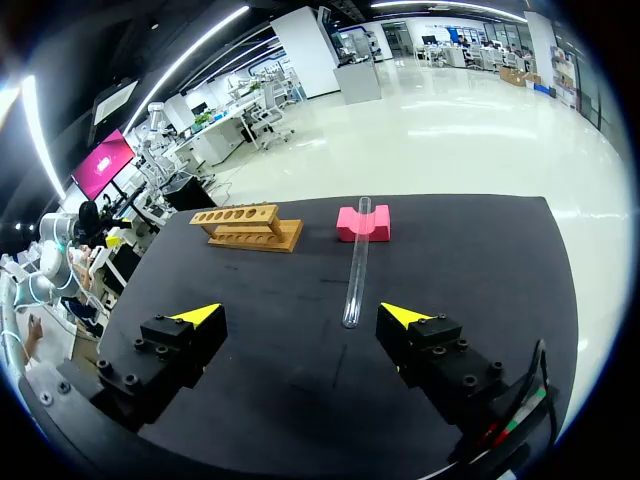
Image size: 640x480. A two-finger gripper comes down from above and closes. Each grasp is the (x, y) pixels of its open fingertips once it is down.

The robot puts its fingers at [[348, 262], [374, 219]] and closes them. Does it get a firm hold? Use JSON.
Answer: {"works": false, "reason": "finger_hits_object"}

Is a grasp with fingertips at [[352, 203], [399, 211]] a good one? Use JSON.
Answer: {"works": false, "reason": "off_balance"}

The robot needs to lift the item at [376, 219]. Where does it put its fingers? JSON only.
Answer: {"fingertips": [[347, 257], [375, 258]]}

